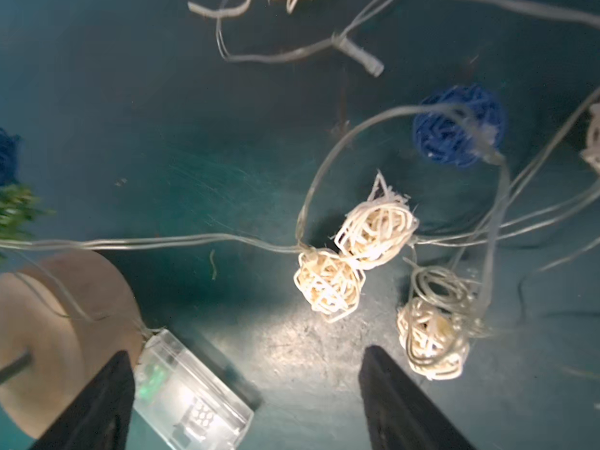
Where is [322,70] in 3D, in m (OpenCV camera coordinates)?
(0.011, -0.076, 0.169)

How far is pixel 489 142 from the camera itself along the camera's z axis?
0.499 feet

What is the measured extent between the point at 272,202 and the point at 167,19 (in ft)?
0.413

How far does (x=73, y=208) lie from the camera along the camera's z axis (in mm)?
223

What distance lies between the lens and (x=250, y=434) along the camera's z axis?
219 mm

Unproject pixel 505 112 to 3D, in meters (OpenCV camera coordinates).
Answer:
(0.088, -0.047, 0.157)

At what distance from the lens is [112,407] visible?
87 mm

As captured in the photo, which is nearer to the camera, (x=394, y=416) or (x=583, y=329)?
(x=394, y=416)

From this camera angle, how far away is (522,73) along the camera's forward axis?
0.503ft

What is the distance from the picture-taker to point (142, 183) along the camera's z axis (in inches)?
8.06

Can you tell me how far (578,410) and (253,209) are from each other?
6.68 inches

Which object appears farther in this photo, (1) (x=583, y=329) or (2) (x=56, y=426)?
(1) (x=583, y=329)

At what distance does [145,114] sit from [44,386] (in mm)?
171

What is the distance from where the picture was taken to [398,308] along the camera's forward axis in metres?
0.183

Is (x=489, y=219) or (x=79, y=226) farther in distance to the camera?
(x=79, y=226)

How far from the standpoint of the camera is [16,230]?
0.388ft

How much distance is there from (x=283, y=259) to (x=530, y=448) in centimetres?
13.8

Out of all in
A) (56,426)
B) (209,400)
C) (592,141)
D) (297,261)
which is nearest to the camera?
(56,426)

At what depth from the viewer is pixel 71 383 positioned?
0.591 feet

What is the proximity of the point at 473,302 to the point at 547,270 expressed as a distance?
32mm

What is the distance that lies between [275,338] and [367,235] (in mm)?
85

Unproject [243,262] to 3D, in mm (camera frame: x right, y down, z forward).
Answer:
(-36, 21, 198)

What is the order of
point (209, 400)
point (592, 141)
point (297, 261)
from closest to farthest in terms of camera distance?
point (592, 141) < point (297, 261) < point (209, 400)
